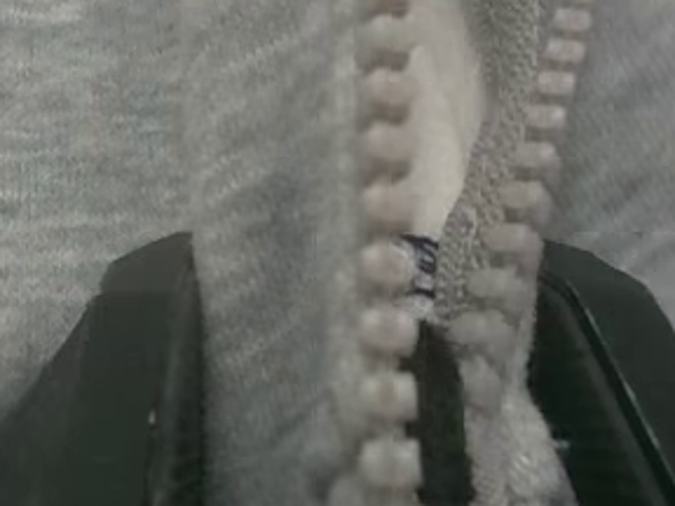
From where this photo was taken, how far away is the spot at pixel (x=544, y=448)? approx. 77mm
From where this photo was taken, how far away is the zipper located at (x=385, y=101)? approx. 76mm
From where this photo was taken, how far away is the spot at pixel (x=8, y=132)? approx. 98mm
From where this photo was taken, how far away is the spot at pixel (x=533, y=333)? approx. 81mm
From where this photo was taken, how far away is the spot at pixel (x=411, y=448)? approx. 71mm
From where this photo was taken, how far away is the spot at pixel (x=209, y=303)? approx. 84mm
